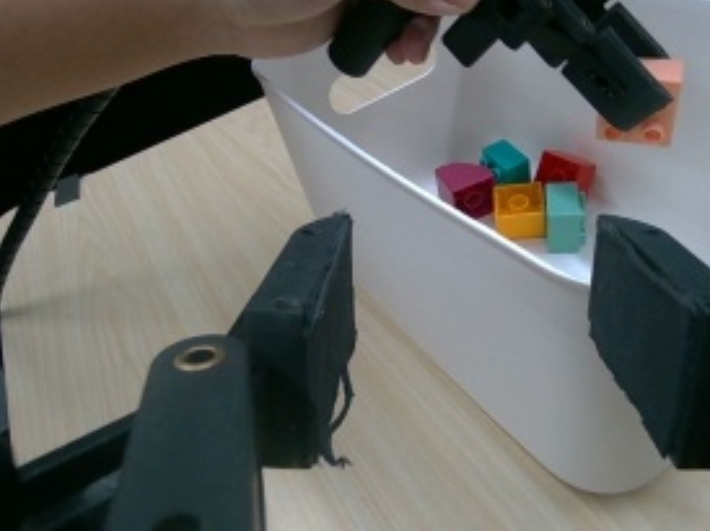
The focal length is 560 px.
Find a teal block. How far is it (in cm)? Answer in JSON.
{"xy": [563, 195], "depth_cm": 34.2}
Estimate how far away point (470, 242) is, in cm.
17.6
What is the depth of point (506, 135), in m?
0.415
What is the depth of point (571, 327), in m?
0.162
